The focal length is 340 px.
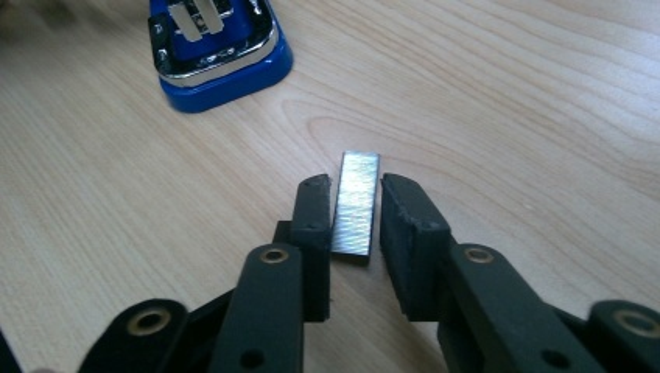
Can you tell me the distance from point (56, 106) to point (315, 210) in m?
0.157

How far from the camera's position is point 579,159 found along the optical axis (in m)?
0.114

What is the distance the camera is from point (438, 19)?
0.152 metres

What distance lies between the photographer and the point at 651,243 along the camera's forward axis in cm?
10.0

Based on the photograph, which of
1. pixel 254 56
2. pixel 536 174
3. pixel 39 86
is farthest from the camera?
pixel 39 86

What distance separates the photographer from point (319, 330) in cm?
10.1

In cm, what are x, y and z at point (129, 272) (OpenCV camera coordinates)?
(-7.0, 3.0, 11.7)

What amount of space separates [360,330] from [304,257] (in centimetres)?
4.2

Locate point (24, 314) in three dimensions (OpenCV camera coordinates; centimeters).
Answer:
(-10.5, 4.4, 11.6)

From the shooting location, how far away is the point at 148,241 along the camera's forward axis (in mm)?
121

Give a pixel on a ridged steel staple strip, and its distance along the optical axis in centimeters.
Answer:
[355, 204], 9.7 centimeters

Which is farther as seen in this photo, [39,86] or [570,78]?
[39,86]

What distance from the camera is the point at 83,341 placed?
10.9 centimetres

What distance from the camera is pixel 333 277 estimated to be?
10.4 cm

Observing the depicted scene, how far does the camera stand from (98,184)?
0.136m

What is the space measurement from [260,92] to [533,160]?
0.109m

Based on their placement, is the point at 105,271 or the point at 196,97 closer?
the point at 105,271
